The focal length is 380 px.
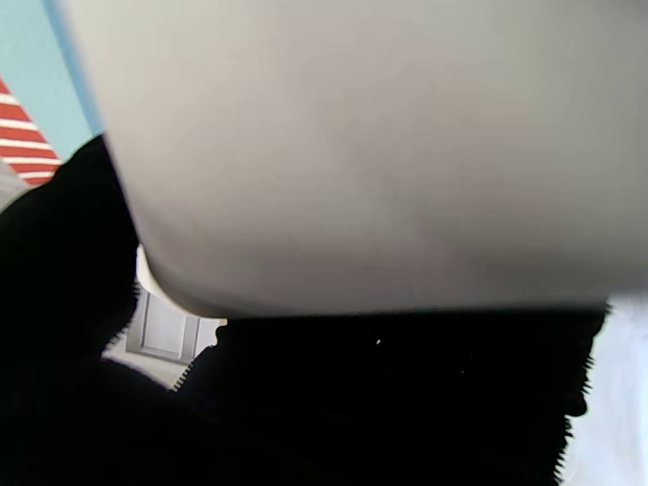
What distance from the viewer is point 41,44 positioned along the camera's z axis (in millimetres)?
77

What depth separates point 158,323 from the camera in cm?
49.8

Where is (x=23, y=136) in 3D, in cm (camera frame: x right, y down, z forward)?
(-10.6, -3.8, 12.5)

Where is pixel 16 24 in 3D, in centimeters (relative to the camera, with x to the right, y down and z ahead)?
(-6.1, -4.4, 7.1)

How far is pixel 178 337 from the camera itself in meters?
0.508

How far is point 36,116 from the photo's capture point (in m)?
0.111

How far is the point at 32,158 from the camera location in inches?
5.84

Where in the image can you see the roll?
[414, 146]

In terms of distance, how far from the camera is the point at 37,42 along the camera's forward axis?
76mm

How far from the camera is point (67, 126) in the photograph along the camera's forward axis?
0.118 meters

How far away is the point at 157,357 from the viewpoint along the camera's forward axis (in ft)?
1.603
